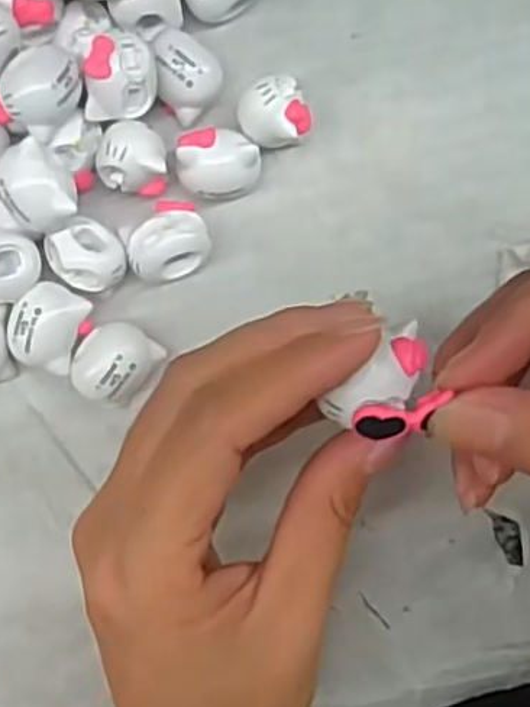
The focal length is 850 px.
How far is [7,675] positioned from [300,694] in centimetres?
10.8

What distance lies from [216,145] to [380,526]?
12.4 centimetres

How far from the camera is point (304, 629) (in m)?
0.19

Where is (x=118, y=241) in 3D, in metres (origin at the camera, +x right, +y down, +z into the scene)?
(-0.044, -0.034, 0.254)

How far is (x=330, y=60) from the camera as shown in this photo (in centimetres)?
27.6

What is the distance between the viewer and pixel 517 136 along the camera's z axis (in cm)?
27.8

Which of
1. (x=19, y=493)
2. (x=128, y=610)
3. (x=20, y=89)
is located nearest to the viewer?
(x=128, y=610)

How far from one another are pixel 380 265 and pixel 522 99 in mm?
72

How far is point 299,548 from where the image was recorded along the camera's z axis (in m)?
0.19

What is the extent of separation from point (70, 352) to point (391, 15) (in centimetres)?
14.8

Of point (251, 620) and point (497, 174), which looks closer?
point (251, 620)

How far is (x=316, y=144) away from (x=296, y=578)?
0.14 meters

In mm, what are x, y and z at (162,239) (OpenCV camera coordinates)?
(-30, -33, 249)

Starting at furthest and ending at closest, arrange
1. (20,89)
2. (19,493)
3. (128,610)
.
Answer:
1. (19,493)
2. (20,89)
3. (128,610)

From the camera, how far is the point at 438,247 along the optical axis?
27.0 cm

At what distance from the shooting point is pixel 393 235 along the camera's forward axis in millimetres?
271

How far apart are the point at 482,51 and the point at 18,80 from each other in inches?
5.79

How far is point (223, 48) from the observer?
27.7cm

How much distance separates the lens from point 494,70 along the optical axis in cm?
28.0

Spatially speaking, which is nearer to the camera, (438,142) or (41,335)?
(41,335)

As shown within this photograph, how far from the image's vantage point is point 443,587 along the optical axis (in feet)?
0.86

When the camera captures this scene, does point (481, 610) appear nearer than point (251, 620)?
No

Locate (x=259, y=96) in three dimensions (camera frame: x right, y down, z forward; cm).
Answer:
(-0.2, -7.5, 25.0)
